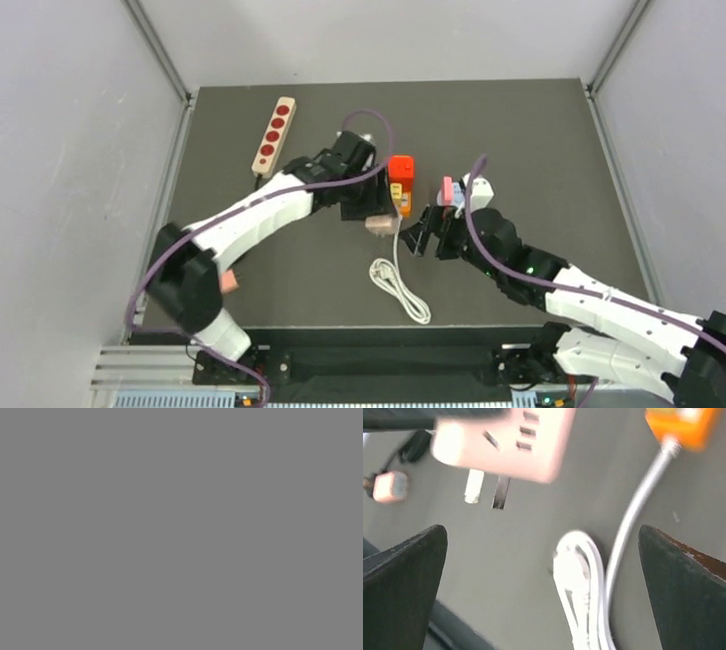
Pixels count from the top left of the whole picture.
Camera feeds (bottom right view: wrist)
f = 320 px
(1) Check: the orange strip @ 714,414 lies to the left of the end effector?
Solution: nope
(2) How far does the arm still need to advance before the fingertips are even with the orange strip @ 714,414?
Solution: 14.5 centimeters along the approach axis.
